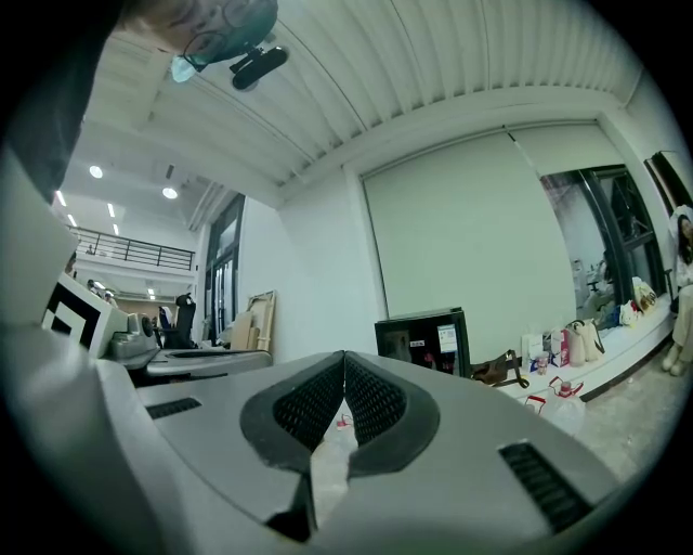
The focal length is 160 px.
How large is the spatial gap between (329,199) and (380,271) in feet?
3.242

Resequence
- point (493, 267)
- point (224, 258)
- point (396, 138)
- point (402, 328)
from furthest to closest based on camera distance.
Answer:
point (224, 258)
point (396, 138)
point (493, 267)
point (402, 328)

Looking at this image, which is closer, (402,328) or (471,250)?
(402,328)

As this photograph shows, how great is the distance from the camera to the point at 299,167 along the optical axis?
1.863 metres

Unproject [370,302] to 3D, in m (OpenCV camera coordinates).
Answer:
(0.192, 0.237, 1.357)

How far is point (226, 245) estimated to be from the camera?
12.220 feet

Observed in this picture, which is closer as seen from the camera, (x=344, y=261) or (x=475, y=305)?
(x=475, y=305)

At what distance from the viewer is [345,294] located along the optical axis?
150.4cm

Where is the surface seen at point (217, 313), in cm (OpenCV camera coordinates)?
(-362.6, 108.1, 376.2)

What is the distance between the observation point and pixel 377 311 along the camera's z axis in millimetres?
1321

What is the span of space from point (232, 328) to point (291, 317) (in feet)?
4.456

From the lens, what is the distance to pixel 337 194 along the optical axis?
5.600ft

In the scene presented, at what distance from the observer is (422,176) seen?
55.59 inches

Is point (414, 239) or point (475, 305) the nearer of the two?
point (475, 305)

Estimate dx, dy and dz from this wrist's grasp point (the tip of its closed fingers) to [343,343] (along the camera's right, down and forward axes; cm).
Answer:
(-3.2, 58.3, 134.9)

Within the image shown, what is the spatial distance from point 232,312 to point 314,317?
2698 millimetres

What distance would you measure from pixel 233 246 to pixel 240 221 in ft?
2.032

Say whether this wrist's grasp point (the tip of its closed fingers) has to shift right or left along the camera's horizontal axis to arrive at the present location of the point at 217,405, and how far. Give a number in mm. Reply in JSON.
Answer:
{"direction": "left", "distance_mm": 45}

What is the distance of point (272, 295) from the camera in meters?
1.984

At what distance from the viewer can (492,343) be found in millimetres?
986

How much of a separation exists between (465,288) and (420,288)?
367 millimetres

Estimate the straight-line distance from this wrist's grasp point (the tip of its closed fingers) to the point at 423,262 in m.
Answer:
1.413

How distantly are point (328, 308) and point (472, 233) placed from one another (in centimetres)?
146.8

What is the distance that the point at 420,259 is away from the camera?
4.467ft

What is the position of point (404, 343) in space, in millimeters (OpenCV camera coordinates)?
(248, 300, 668)

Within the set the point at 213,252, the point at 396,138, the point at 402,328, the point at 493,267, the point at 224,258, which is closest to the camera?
the point at 402,328

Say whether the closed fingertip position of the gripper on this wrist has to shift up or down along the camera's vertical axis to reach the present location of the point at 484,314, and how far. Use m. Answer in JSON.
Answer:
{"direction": "down", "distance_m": 0.263}
